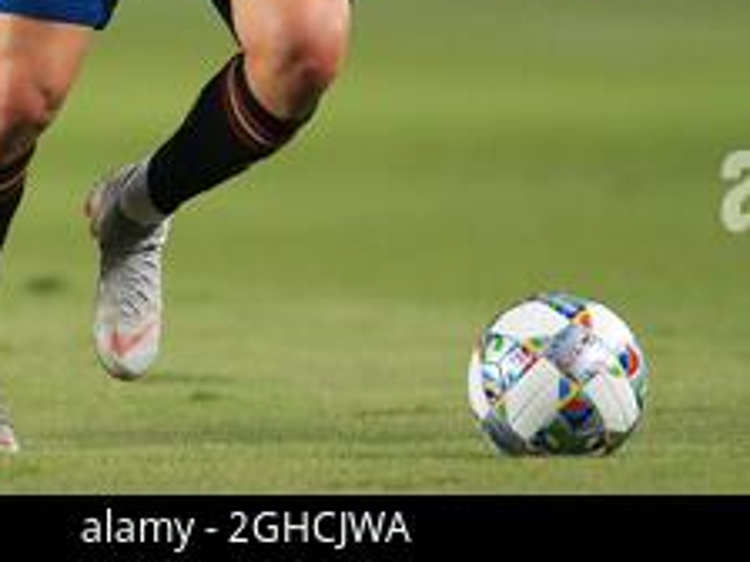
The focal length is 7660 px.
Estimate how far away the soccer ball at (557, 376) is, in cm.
1326.6
